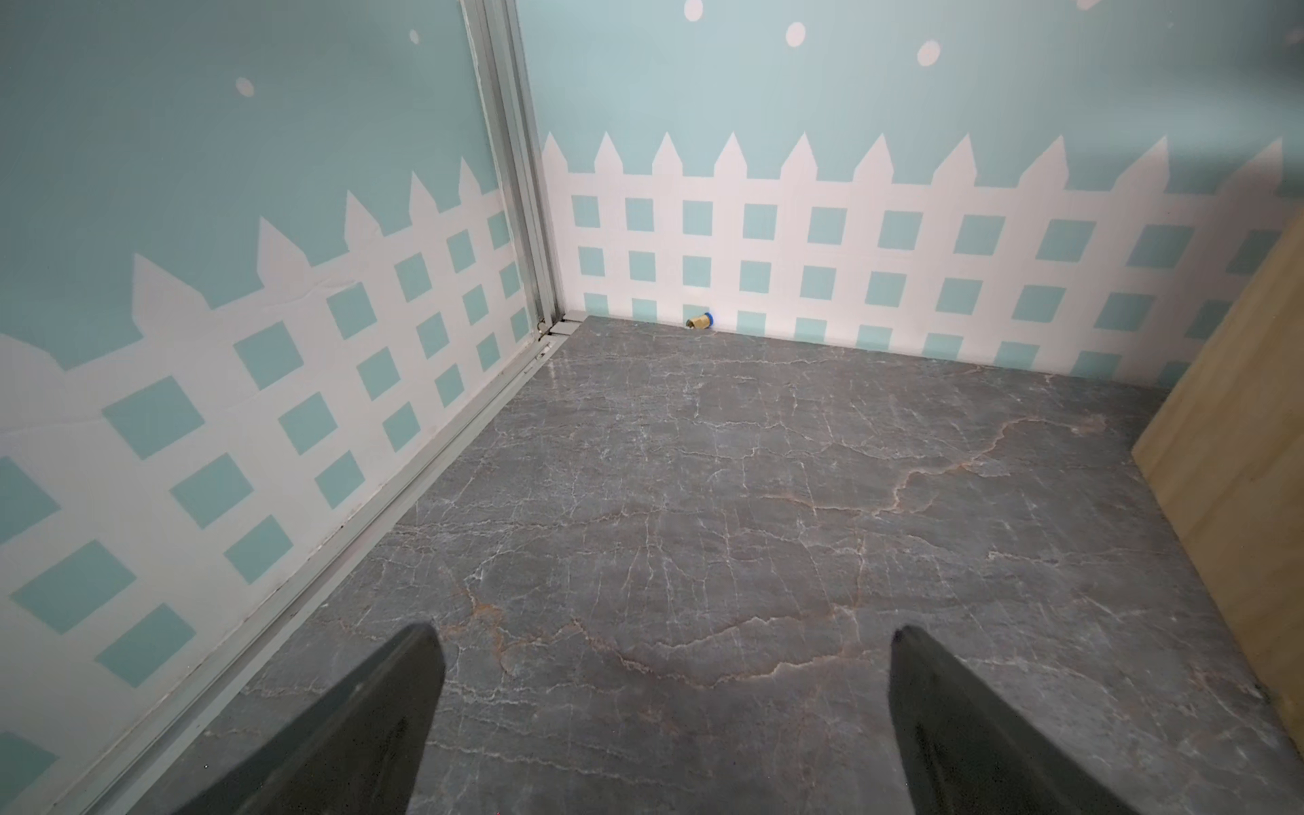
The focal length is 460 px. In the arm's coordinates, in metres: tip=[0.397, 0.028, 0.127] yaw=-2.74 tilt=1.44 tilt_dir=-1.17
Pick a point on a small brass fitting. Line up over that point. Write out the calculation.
Small brass fitting: pixel (699, 321)
Going straight down, the gripper lands: below the picture
Error right in the picture ≈ 0.045 m
Error up in the picture ≈ 0.387 m
Picture right, in the arm's axes = (cos(yaw), sin(yaw)) = (cos(-2.74), sin(-2.74)) = (-0.920, -0.391)
Picture up, in the arm's axes = (-sin(yaw), cos(yaw)) = (0.391, -0.920)
Move = error right · picture right + error up · picture up = 0.045 · (-0.920, -0.391) + 0.387 · (0.391, -0.920) = (0.110, -0.374) m
Goal = tip + move = (0.397, 0.028) + (0.110, -0.374) = (0.507, -0.346) m
Length of the move = √(0.110² + (-0.374)²) = 0.390 m
Lined up before the move (within 0.02 m)? 0.390 ≥ 0.02, so no
